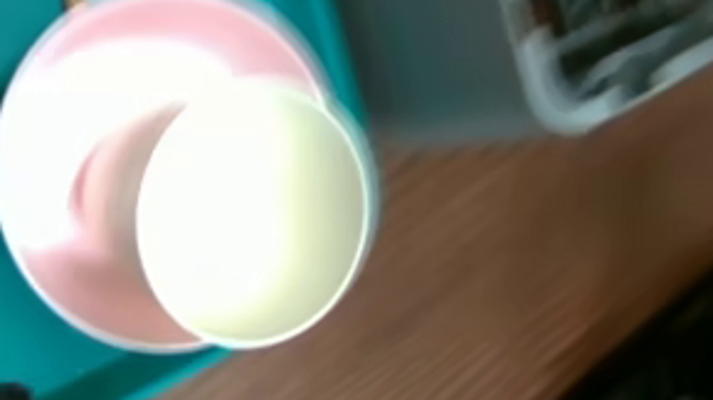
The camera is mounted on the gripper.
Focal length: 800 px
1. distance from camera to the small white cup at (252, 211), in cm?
31.2
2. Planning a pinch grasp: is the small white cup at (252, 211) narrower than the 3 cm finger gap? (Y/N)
N.
